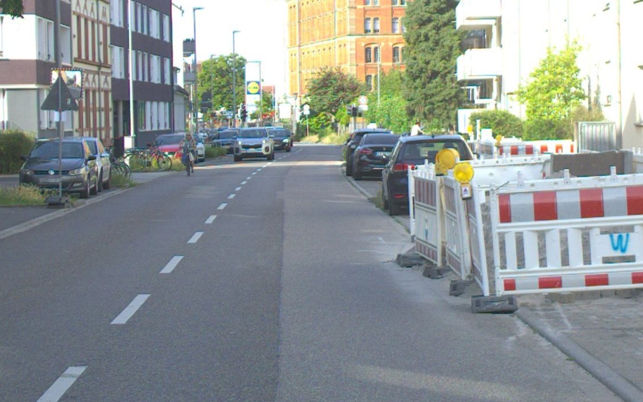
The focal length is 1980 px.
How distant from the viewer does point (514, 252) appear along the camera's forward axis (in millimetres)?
20752

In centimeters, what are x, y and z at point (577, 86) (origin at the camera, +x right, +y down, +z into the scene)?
(750, -334, 5807)

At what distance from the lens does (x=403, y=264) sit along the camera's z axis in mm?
23173

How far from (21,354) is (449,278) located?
7673 mm

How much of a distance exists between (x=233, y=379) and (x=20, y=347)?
2752 millimetres

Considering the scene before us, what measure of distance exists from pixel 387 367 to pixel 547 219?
4485 millimetres

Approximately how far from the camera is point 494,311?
17.1 metres

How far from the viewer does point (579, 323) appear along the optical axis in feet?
51.8

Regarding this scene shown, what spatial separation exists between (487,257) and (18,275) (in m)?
5.65

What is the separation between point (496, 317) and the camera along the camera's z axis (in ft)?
54.9

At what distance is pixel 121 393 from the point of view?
1170cm

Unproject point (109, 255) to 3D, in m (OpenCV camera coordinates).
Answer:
(-2.67, 0.68, 24.89)

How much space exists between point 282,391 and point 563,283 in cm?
584

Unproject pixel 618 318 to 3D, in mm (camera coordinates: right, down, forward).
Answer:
(2412, 949, 16145)

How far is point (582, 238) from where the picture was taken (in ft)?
66.3

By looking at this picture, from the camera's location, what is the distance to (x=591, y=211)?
17.2 m

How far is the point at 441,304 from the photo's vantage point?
17.9m
